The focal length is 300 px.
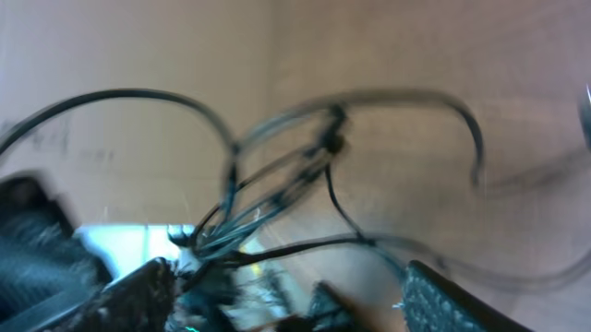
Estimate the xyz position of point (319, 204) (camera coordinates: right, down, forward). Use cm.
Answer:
(5.7, 8.8, 66.3)

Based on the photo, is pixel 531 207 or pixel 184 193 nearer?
pixel 531 207

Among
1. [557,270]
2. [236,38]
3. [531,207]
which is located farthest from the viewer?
[236,38]

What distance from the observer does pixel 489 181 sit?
0.35 m

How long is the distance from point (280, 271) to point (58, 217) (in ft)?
2.21

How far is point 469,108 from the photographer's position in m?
0.37

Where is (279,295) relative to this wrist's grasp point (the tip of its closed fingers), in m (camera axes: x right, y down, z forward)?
(-0.037, 0.318, 0.710)

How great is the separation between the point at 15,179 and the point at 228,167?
30.11 inches

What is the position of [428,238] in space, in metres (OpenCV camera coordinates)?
(0.188, 0.102, 0.413)

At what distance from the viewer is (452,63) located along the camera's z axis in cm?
39.8

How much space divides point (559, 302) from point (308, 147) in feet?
1.70

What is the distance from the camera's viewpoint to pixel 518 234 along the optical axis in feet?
1.04

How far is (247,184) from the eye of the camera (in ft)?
3.21

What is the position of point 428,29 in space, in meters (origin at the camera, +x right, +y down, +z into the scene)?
(0.198, -0.197, 0.434)

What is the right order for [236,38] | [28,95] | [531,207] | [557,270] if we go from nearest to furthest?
[557,270]
[531,207]
[28,95]
[236,38]

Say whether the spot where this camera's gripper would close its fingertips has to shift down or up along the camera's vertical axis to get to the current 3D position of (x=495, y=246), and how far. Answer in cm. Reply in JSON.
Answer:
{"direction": "down", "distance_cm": 5.8}

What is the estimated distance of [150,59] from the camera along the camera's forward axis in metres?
0.82

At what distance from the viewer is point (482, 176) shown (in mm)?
354

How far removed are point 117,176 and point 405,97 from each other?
0.75m

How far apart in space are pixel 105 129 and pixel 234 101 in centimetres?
35.8

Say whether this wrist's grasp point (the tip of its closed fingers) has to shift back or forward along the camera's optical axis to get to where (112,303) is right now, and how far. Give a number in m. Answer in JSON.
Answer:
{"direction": "back", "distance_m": 0.030}

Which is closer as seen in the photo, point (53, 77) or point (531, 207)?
point (531, 207)

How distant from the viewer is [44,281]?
134 mm

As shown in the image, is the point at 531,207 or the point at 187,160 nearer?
the point at 531,207

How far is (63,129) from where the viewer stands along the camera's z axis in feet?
2.46

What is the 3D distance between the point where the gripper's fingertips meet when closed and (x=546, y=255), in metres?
0.33

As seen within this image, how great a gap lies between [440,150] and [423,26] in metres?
0.19
